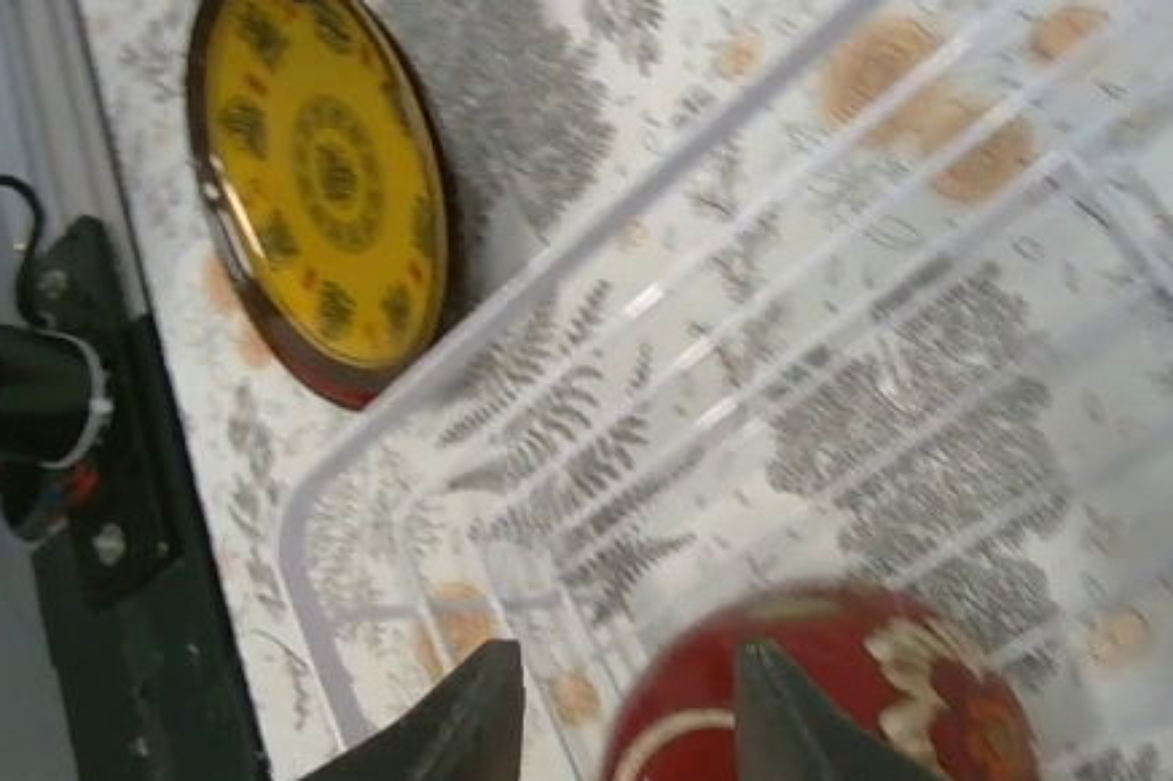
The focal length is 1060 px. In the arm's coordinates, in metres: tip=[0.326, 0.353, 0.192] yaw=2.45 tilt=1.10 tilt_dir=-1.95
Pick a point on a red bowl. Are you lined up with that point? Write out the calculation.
Red bowl: at (916, 709)
Spot straight below the gripper: (871, 668)
Offset right in the image ≈ 0.009 m
Offset up in the image ≈ -0.009 m
Image right, in the arm's axes = (cos(yaw), sin(yaw)) = (cos(2.45), sin(2.45)) = (-0.770, 0.638)
Image up, in the arm's axes = (-sin(yaw), cos(yaw)) = (-0.638, -0.770)
Move = offset right × image right + offset up × image up = 0.009 × (-0.770, 0.638) + (-0.009) × (-0.638, -0.770) = (-0.001, 0.013) m
Goal = tip + move = (0.326, 0.353) + (-0.001, 0.013) = (0.325, 0.366) m
Distance to move = √((-0.001)² + 0.013²) = 0.013 m
Lined up (within 0.02 m)? 0.013 < 0.02, so yes
